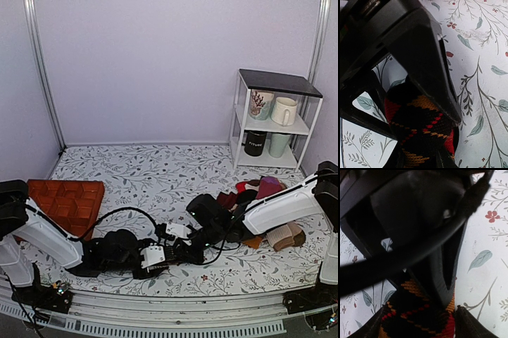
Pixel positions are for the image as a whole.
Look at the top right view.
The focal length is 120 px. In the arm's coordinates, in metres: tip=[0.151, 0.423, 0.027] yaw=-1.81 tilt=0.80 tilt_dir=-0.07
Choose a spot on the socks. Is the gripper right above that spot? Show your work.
Socks: pixel (418, 129)
Spot straight below the gripper: (423, 140)
Gap right in the image ≈ 0.004 m
Gap up in the image ≈ 0.014 m
Image right, in the arm's axes = (cos(yaw), sin(yaw)) = (cos(-1.81), sin(-1.81)) = (-0.237, -0.972)
Image up, in the arm's axes = (-sin(yaw), cos(yaw)) = (0.972, -0.237)
Move = gap right × image right + gap up × image up = 0.004 × (-0.237, -0.972) + 0.014 × (0.972, -0.237) = (0.013, -0.007) m
Target = tip + move = (0.151, 0.423) + (0.013, -0.007) = (0.164, 0.416) m
Length of the move = √(0.013² + (-0.007)²) = 0.015 m
Lined up (within 0.02 m)? 0.015 < 0.02, so yes
